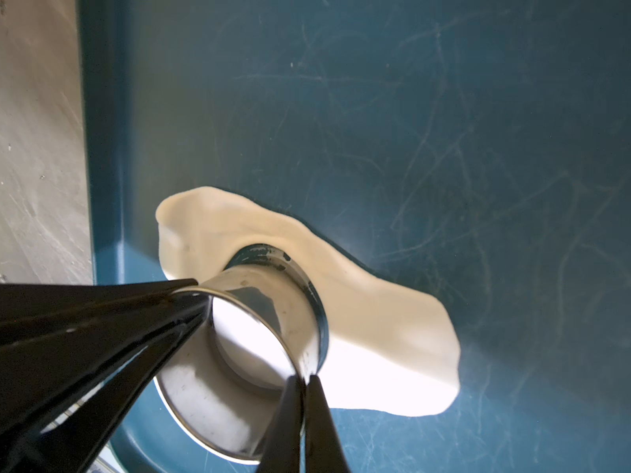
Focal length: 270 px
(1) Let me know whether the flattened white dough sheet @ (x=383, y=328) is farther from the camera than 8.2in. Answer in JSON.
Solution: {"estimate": false}
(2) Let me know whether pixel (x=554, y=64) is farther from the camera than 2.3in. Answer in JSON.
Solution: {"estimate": true}
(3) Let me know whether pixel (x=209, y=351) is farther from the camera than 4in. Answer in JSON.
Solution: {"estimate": true}
